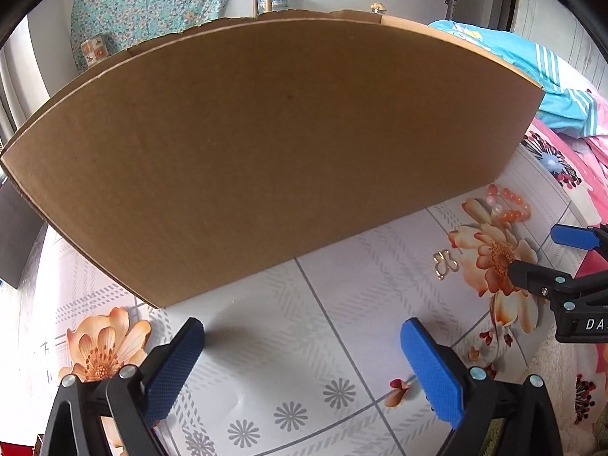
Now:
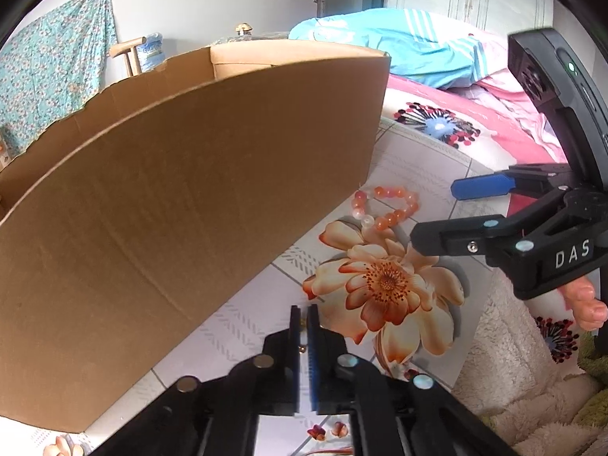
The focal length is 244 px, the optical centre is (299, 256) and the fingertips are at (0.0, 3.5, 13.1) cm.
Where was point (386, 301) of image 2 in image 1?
[501, 274]
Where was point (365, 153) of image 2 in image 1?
[502, 158]
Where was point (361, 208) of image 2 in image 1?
[494, 197]
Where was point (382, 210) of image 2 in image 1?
[506, 207]
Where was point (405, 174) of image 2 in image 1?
[522, 189]
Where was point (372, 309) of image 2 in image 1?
[492, 275]
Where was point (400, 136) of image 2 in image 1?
[523, 156]
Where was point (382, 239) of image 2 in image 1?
[503, 227]
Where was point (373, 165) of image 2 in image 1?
[501, 170]
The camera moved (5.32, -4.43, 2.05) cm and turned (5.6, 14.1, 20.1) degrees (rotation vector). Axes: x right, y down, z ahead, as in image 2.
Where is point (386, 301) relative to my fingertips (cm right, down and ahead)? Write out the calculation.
In image 1: (501, 274)
Lens distortion: too large to triangulate
Depth ≈ 13.7 cm
Right of the camera ≈ 5.2 cm
Down from the camera ≈ 2.7 cm
From the fingertips = (right, down, depth) - fingertips = (5.2, 2.7, 13.7) - (0.0, 3.5, 13.1) = (5.2, -0.8, 0.6) cm
Is that point where the fingertips would close? no
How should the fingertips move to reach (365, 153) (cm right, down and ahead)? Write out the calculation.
In image 1: (502, 158)
Lens distortion: too large to triangulate
Depth ≈ 16.3 cm
Right of the camera ≈ 4.8 cm
Down from the camera ≈ -7.5 cm
From the fingertips = (right, down, depth) - fingertips = (4.8, -7.5, 16.3) - (0.0, 3.5, 13.1) = (4.8, -11.0, 3.2) cm
Is that point where the fingertips would close? no
